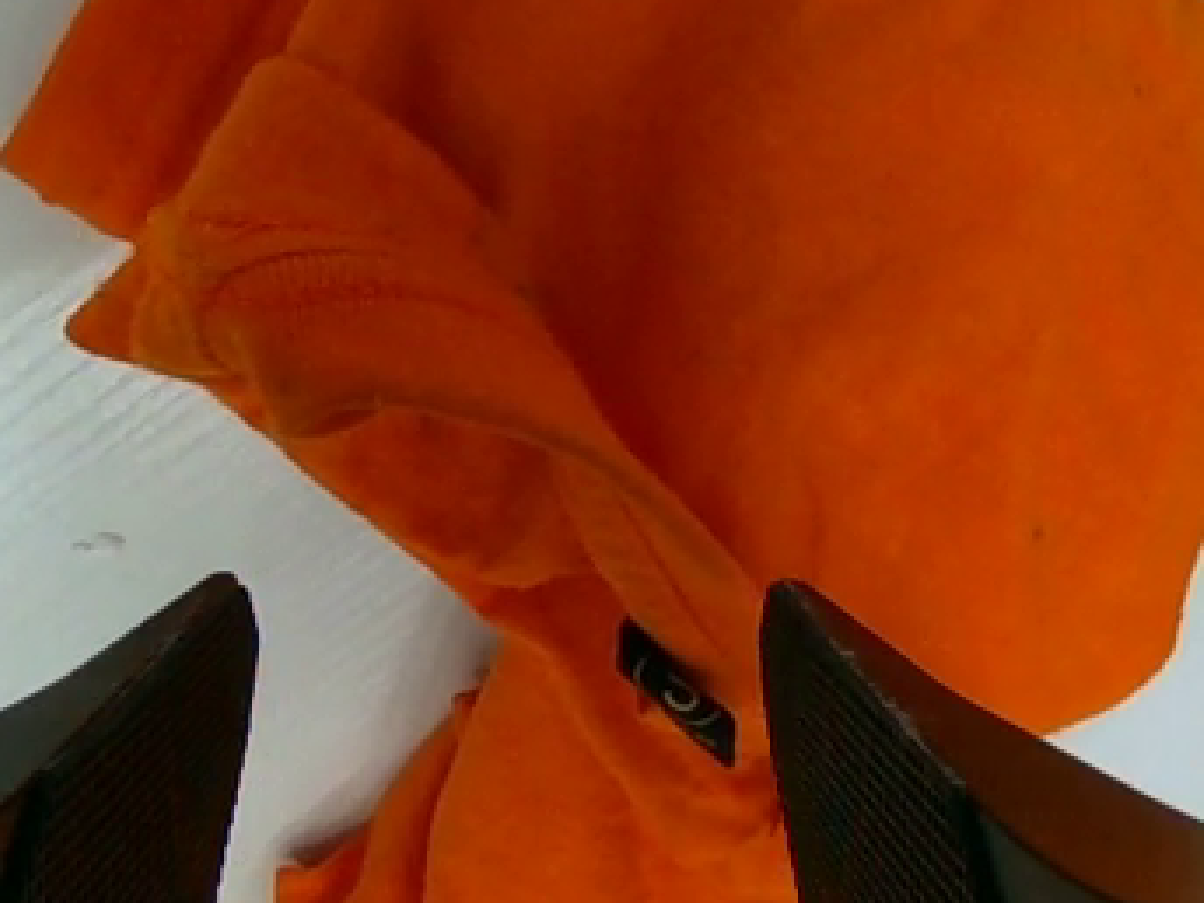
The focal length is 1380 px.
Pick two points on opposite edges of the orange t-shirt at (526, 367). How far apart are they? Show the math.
True size ≈ 16.9 cm
Endpoints: (62, 42), (1046, 731)
Size in pixels = √((1046 - 62)² + (731 - 42)²) = 1201 px
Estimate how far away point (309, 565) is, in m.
0.220
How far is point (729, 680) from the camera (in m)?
0.171
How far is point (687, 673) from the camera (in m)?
0.174
